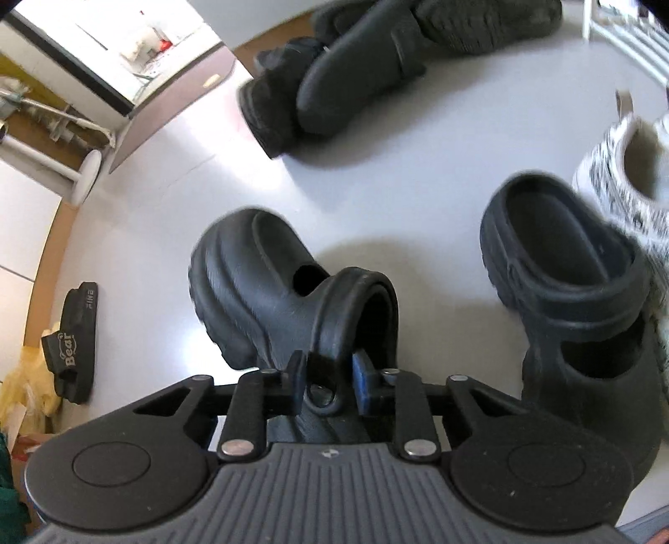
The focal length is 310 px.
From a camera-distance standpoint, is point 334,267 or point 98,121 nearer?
point 334,267

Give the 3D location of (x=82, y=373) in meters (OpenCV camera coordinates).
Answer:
(-0.495, 0.178, 0.448)

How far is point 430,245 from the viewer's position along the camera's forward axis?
0.276 m

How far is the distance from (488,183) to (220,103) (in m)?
0.591

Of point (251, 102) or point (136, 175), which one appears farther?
point (136, 175)

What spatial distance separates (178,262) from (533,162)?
486 millimetres

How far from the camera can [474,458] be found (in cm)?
5.2

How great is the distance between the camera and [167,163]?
1.906 feet

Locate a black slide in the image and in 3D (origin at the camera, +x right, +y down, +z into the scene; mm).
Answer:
[73,343], at (-521, 120, 455)

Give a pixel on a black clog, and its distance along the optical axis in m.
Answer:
(268, 272), 0.170 m

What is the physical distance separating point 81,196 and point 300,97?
1120 millimetres

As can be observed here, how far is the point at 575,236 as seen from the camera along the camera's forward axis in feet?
0.581

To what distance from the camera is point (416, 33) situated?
0.280m

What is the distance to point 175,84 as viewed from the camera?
2.756 ft

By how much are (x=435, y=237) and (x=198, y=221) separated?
1.148 ft

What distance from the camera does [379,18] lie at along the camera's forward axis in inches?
10.87

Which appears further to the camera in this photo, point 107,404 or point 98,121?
point 98,121

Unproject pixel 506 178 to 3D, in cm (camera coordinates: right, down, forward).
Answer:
(17.4, -10.5, 26.2)

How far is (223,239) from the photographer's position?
0.622 feet
